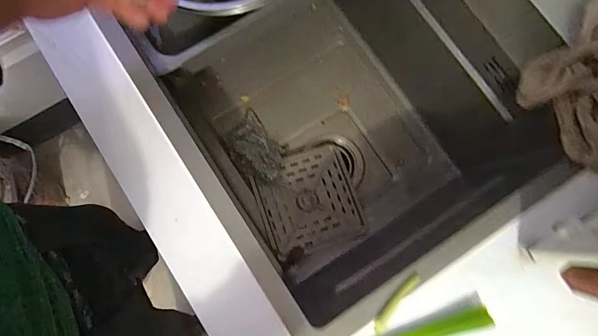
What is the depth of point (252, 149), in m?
0.576
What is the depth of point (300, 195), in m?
0.581
